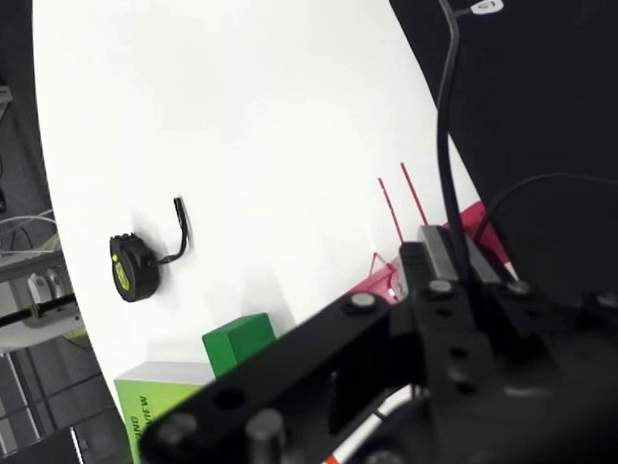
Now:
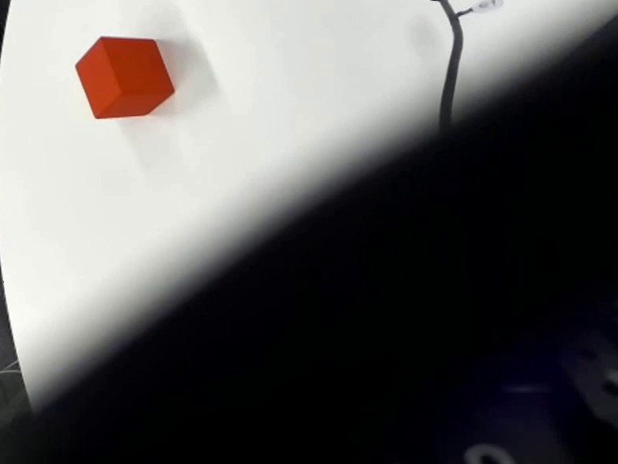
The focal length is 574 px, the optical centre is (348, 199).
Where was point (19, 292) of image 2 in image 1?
[50, 96]
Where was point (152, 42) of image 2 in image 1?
out of view
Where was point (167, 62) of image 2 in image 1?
out of view
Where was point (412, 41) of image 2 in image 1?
out of view
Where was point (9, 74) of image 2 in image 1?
out of view
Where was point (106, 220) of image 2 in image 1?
[136, 11]
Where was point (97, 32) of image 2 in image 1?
out of view
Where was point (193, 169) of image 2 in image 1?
out of view
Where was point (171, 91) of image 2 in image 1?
out of view
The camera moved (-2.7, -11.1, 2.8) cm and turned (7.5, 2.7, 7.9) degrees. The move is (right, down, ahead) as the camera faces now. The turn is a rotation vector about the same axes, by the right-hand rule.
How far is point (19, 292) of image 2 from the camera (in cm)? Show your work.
Match in image 1: (50, 96)
Lens distortion: small
With the camera's turn undone = (50, 96) rotated by (-7.5, -2.7, -7.9) degrees = (12, 215)
Shift in y = 215 - 292 = -77 px
Pixels from centre = 215 - 199 = 16 px
Depth = (focal length * move down - pixels from centre * move ahead) / shift = (574 * (-11.1) - 16 * 2.8) / (-77) = (-6371.4 - 44.8) / (-77) = -6416.2 / (-77) = 83.3 cm
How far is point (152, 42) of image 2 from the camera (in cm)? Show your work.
Match in image 1: out of view, so can't triangulate
Depth ≈ 49.0 cm
